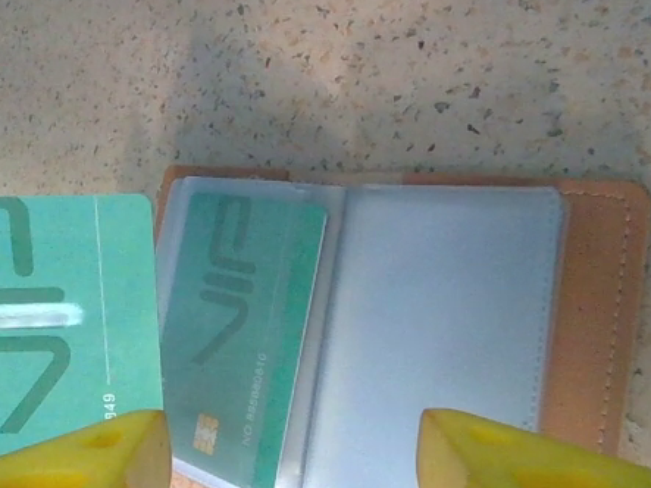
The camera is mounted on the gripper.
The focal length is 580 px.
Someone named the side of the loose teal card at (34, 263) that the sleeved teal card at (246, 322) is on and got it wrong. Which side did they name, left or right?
Left
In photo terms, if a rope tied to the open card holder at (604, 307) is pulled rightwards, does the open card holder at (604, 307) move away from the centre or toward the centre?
Away from the centre
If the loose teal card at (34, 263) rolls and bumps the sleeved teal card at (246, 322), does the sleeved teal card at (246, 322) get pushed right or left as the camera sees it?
Right
